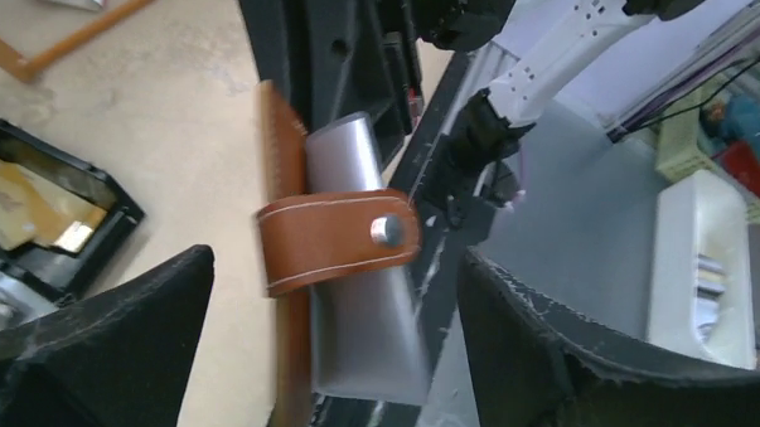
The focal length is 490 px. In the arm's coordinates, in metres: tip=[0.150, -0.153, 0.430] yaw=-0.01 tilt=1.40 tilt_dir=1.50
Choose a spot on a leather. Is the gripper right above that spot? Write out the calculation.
Leather: pixel (315, 234)
Going straight down, the gripper lands at: (335, 257)
Offset right in the image: about -0.010 m
Offset up in the image: about -0.002 m
Image right, in the arm's axes = (cos(yaw), sin(yaw)) = (cos(-0.01), sin(-0.01)) = (1.000, -0.010)
Image up, in the arm's axes = (-sin(yaw), cos(yaw)) = (0.010, 1.000)
Move = offset right * image right + offset up * image up = -0.010 * (1.000, -0.010) + (-0.002) * (0.010, 1.000) = (-0.010, -0.002) m
Goal = tip + move = (0.150, -0.153) + (-0.010, -0.002) = (0.140, -0.155) m
Distance to move = sqrt((-0.010)^2 + (-0.002)^2) = 0.010 m
Lined up (within 0.02 m)? 0.010 < 0.02, so yes
